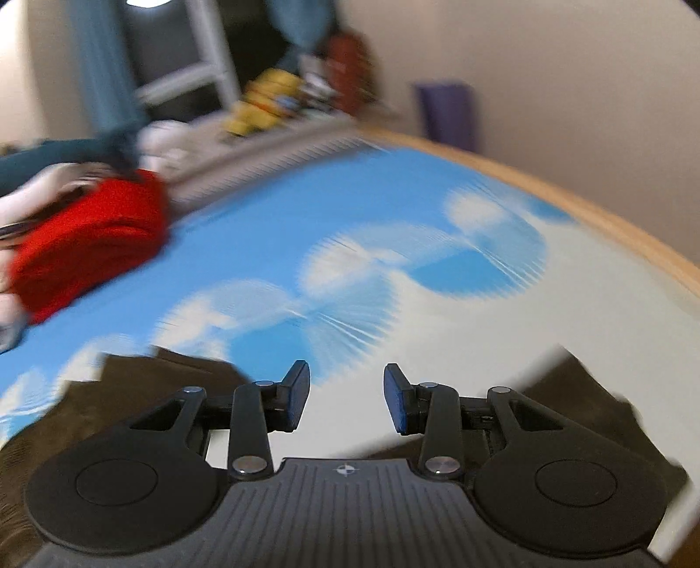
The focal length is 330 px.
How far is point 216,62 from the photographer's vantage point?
1643mm

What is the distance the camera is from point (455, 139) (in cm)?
112.9

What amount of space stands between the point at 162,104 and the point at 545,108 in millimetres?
2163

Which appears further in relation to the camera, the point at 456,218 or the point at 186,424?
the point at 456,218

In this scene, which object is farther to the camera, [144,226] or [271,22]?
[271,22]

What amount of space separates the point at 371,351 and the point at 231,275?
0.369 meters

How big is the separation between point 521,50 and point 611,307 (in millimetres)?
927

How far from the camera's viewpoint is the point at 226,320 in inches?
20.24

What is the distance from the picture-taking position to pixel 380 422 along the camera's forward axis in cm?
31.7

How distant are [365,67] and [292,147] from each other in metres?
0.483

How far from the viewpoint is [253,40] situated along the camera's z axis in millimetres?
1634

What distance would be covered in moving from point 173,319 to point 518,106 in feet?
3.954

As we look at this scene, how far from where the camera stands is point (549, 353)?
32.3 cm

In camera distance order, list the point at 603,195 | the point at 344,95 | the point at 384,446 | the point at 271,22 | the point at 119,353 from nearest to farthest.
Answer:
1. the point at 384,446
2. the point at 119,353
3. the point at 603,195
4. the point at 344,95
5. the point at 271,22

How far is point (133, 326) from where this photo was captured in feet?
1.882

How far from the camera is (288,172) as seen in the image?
1150 millimetres

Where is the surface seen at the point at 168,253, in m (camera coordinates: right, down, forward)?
(-0.521, -0.118, 0.822)

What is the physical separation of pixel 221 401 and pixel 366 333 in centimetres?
34.3

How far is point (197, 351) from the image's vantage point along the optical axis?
1.537ft

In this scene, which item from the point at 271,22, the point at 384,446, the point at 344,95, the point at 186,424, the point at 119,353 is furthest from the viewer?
the point at 271,22

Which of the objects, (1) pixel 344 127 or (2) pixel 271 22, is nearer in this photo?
(1) pixel 344 127

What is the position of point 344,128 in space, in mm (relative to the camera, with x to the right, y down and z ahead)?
(-28, -735, 1306)

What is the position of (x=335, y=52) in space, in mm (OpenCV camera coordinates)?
(-73, -1125, 1208)
